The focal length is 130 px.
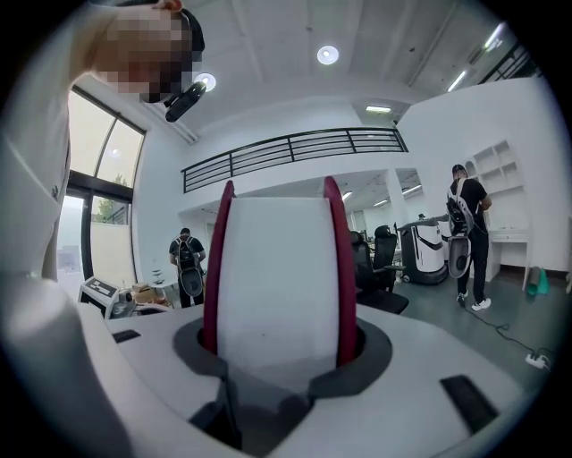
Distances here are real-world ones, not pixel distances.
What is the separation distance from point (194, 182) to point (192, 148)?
125.7 cm

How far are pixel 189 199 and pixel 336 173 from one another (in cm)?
350.9

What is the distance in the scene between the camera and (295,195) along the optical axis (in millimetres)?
4140

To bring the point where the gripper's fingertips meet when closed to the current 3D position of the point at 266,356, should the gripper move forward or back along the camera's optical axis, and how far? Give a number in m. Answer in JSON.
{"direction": "back", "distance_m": 0.044}

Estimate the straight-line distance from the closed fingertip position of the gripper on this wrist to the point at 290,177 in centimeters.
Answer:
286.3

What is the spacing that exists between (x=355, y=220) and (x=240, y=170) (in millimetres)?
6304

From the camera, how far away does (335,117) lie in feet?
9.388

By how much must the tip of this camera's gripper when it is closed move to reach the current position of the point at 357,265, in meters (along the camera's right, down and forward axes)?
(0.817, 0.304, 1.249)

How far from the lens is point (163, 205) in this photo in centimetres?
249.8

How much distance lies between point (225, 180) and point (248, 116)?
6.910ft

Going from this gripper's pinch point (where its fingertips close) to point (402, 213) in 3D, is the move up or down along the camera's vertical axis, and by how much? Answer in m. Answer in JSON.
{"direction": "up", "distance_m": 0.483}

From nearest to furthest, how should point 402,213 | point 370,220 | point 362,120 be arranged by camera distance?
1. point 402,213
2. point 362,120
3. point 370,220

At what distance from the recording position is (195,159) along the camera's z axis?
3.191m

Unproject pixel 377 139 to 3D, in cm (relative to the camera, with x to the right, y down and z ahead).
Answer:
(246.4, -246.8, 272.0)

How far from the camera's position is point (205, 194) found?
2.907 meters

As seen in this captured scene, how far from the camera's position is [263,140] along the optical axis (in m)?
2.908

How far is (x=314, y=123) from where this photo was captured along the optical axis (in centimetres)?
289.6

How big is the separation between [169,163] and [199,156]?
0.869 m

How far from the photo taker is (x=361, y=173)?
2.626 meters

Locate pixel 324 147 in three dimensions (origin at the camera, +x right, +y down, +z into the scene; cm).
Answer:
(97.0, -203.5, 283.1)

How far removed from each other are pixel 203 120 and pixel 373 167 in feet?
16.475

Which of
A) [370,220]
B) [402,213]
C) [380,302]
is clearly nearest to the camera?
[380,302]

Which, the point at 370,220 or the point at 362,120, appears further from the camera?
the point at 370,220

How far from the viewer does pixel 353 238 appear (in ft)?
4.672

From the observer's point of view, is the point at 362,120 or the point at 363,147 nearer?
the point at 363,147

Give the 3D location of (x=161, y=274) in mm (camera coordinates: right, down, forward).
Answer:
(-2629, 888, 2239)

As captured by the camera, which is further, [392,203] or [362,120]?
[362,120]
